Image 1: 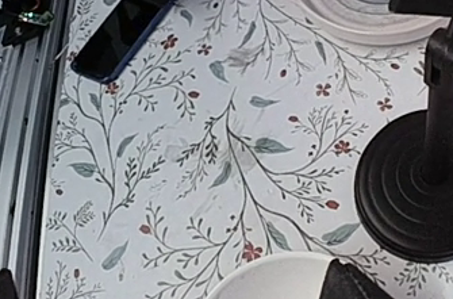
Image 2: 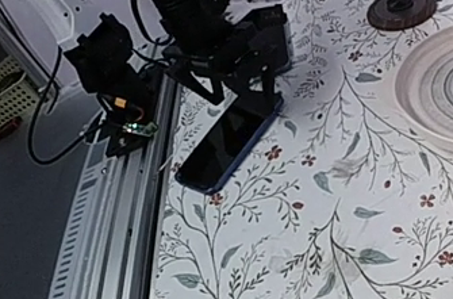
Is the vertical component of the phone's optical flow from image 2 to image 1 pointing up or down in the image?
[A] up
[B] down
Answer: [A] up
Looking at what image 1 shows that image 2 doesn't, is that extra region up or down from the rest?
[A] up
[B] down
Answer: [B] down
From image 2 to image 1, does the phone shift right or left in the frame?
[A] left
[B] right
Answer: [A] left
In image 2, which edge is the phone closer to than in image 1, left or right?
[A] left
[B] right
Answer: [B] right
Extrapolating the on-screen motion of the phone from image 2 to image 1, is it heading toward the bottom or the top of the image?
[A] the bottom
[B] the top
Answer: [B] the top
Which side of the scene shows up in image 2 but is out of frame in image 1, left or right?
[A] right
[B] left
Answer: [B] left
